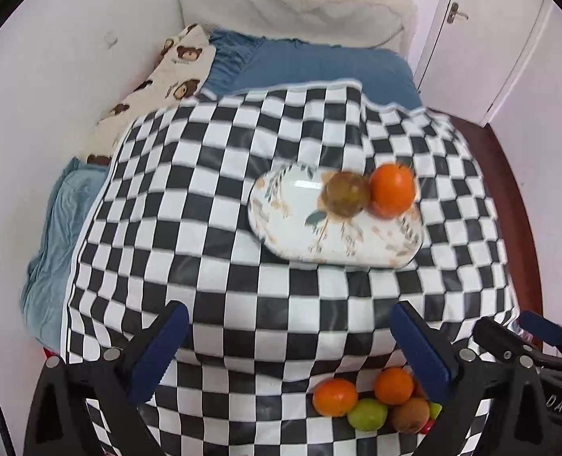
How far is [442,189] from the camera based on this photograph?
36.2 centimetres

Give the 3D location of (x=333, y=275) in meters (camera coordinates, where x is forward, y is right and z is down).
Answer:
(0.306, 0.067, 0.061)

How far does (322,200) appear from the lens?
0.367 metres

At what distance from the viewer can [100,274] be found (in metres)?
0.311

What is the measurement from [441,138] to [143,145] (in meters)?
0.568

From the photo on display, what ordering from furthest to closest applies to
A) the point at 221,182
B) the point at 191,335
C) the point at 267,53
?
1. the point at 267,53
2. the point at 221,182
3. the point at 191,335

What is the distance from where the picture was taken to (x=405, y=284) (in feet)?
0.965

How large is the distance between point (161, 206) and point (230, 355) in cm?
21.5

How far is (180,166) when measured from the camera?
12.97 inches

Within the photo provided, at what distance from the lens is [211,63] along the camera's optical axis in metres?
1.074

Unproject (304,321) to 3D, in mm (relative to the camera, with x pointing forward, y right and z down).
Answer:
(272, 27, 109)

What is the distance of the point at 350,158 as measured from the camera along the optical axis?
1.222ft

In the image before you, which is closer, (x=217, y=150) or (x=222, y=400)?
(x=222, y=400)

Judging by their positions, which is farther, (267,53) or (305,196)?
(267,53)

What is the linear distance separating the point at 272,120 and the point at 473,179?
0.389 metres

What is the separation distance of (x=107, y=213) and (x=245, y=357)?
1.114ft

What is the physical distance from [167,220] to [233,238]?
0.309 ft

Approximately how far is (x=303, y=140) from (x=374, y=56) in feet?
4.177

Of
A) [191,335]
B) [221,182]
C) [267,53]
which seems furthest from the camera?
[267,53]

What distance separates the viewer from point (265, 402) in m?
0.272

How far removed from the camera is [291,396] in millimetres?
281

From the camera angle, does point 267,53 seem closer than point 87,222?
No

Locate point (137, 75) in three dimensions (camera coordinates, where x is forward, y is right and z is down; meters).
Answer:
(0.957, -0.777, -0.819)
